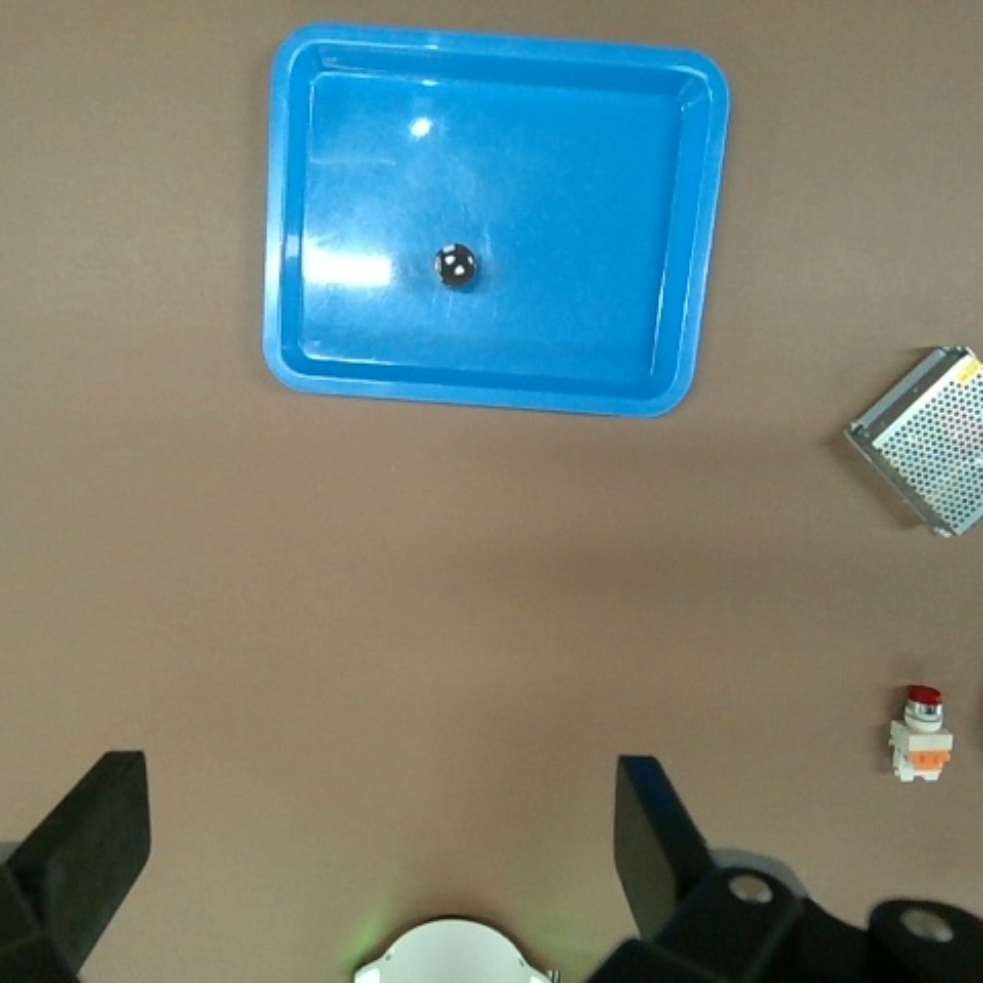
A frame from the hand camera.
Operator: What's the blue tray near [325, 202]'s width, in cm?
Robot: 33.5 cm
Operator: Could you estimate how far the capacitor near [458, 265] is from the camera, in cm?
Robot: 58.1 cm
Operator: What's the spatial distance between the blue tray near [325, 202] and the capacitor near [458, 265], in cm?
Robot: 12.4 cm
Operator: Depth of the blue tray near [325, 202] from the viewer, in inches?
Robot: 24.3 in
